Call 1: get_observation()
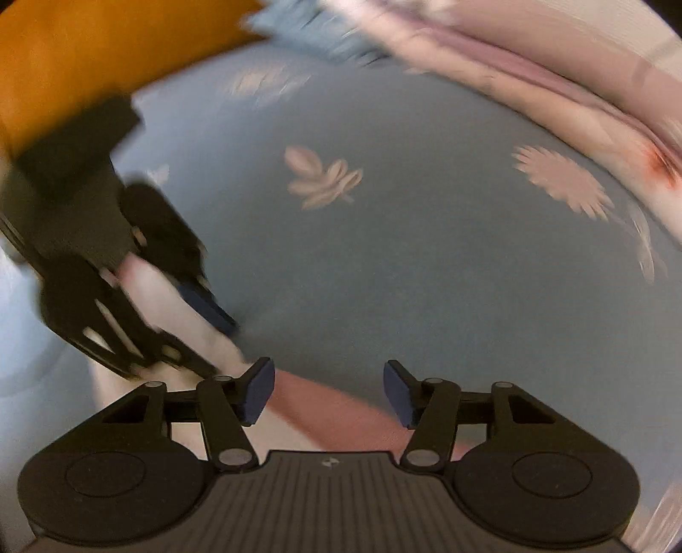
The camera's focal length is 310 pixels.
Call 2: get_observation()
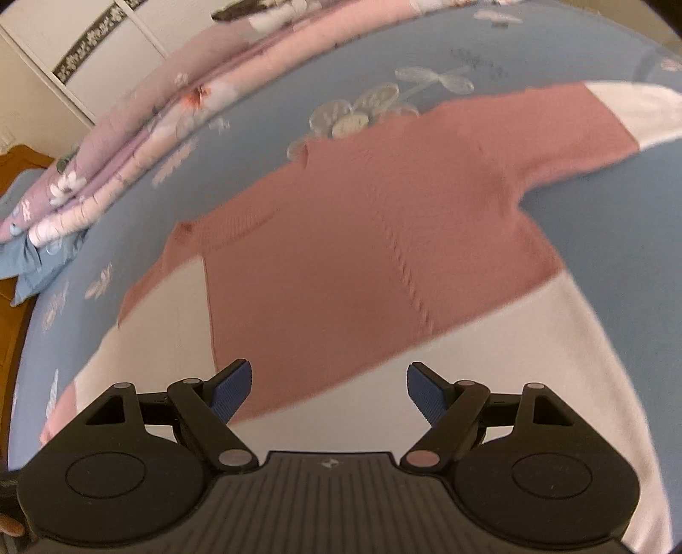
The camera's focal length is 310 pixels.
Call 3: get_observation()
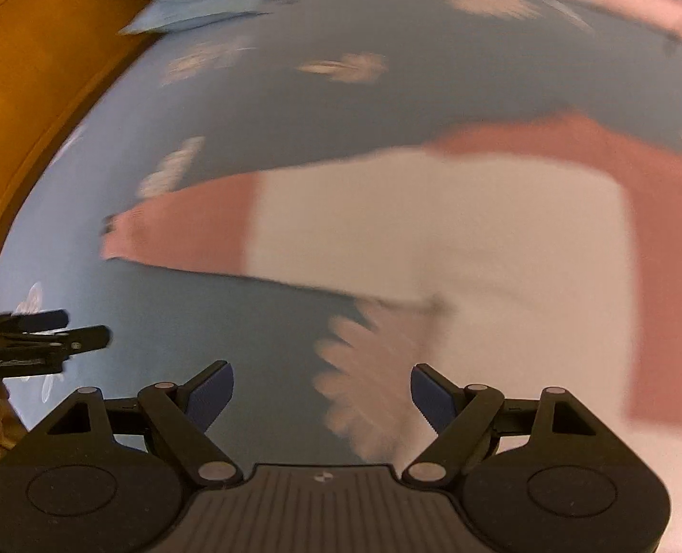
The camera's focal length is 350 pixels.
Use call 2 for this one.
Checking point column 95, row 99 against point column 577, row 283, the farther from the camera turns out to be point column 95, row 99.
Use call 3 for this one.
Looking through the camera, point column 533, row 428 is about 2.6 inches away.
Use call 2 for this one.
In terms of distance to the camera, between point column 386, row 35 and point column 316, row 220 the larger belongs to point column 386, row 35.
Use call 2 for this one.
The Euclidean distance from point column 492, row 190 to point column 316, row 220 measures 6.4 inches.
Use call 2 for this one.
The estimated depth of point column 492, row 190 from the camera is 8.9 inches.
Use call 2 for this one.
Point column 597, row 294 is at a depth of 6.2 inches.
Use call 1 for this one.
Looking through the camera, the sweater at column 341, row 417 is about 7.7 inches away.
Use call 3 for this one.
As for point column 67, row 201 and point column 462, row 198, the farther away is point column 67, row 201.
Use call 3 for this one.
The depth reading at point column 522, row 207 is 10.3 inches.
